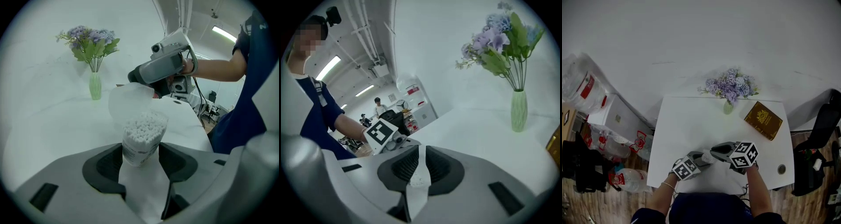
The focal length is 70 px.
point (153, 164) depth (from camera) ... 10.4 centimeters
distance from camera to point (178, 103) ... 46.7 centimeters
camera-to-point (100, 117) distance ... 19.7 centimeters
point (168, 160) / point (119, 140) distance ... 11.1 centimeters
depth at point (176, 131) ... 18.8 centimeters
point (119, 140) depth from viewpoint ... 14.1 centimeters
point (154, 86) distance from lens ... 13.6 centimeters
